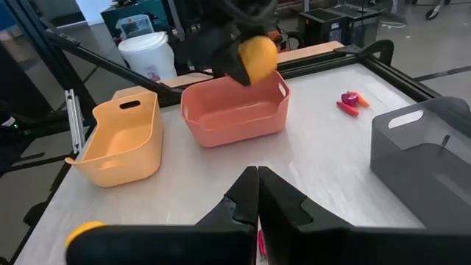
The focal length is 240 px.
Prompt: Does the small red pepper at (349, 110) appear on the right-hand side relative to the gripper? (yes/no)
Response: Yes.

Prompt: Find the distance between the small red pepper at (349, 110) and the camera.
Response: 46.7 centimeters.

